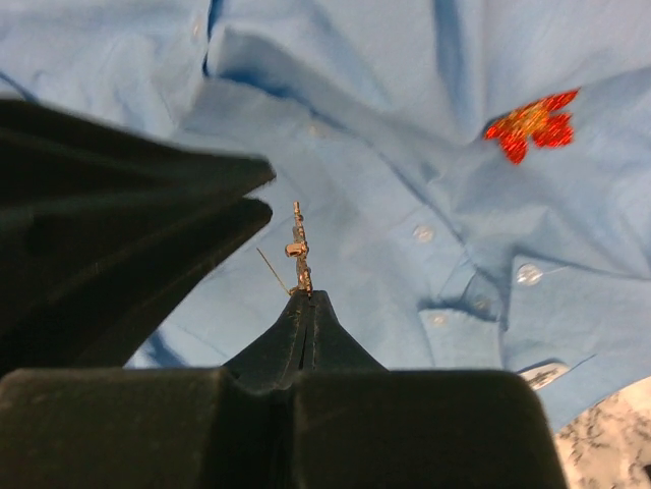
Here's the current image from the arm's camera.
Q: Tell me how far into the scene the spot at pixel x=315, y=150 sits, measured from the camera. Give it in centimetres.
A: Its depth is about 20.8 cm.
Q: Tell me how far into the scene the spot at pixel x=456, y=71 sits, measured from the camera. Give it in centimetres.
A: Its depth is about 13.2 cm.
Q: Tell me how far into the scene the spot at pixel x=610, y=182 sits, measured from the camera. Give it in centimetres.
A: Its depth is about 20.1 cm.
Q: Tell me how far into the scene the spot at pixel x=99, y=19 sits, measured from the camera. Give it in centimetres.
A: Its depth is about 22.9 cm.
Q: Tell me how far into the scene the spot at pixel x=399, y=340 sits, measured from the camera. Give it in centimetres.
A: Its depth is about 26.9 cm.
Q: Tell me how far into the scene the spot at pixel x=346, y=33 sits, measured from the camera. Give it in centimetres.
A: Its depth is about 11.3 cm.
